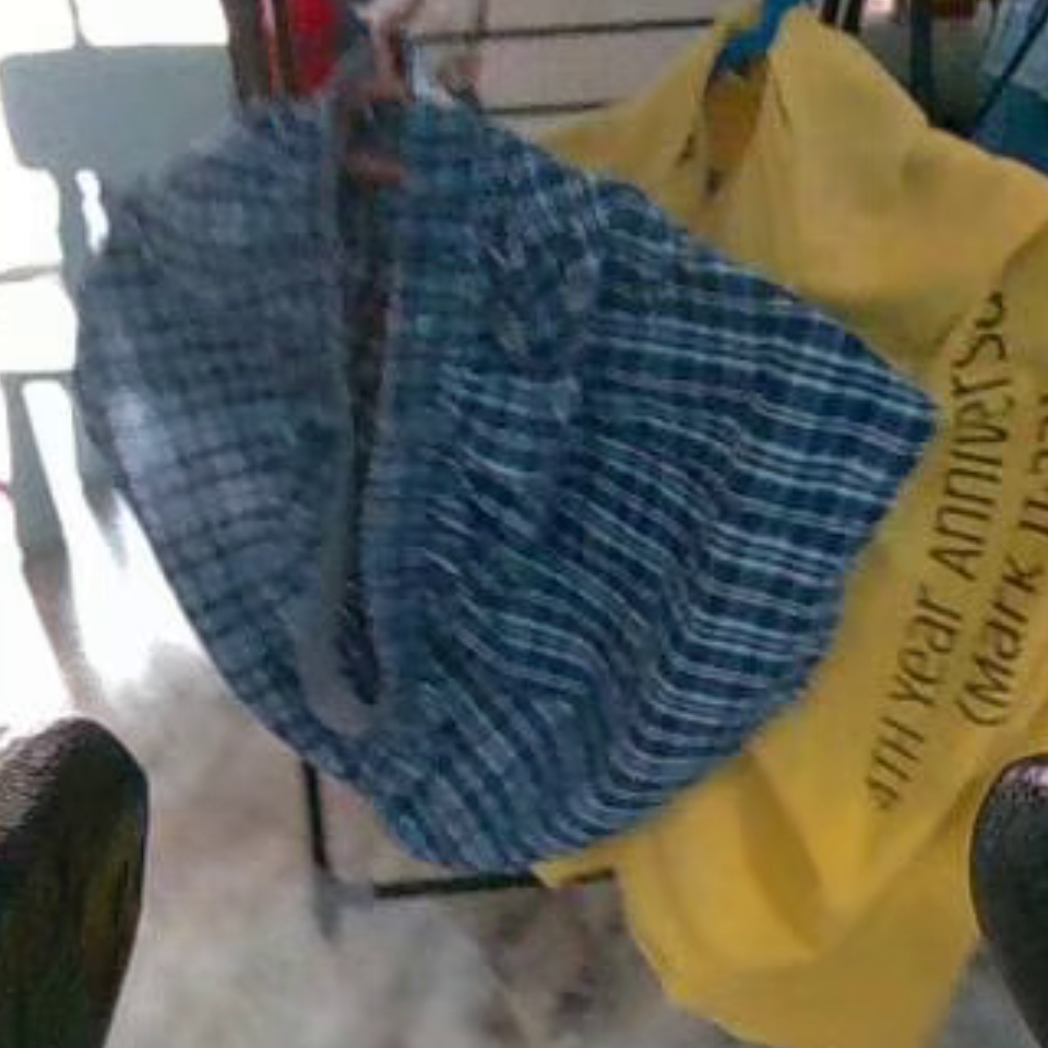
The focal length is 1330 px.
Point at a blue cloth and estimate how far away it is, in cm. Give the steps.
Pixel: (561, 558)
Opposite edges: (110, 248), (791, 697)
Span in pixels = sqrt((791 - 110)^2 + (697 - 248)^2) = 816 px
Actual span: about 37.9 cm
Distance = focal length * actual span / span in pixels = 1330 * 37.9 / 816 = 61.8 cm
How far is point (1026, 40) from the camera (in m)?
1.08
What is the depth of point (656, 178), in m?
0.54
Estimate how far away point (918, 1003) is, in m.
0.70
